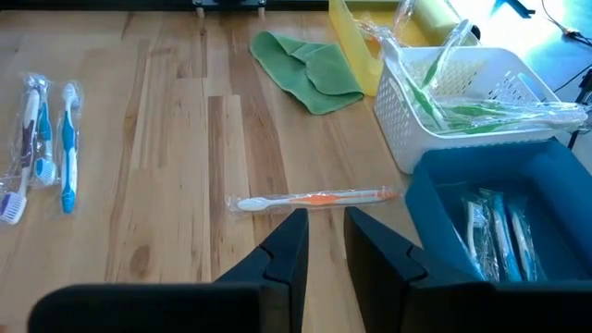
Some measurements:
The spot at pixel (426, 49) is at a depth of 38.3 cm.
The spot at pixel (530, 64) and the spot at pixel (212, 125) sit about 246.8 cm from each other.
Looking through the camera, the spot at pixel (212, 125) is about 38.8 cm away.
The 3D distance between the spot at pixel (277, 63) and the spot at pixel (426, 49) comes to 21.5 cm.
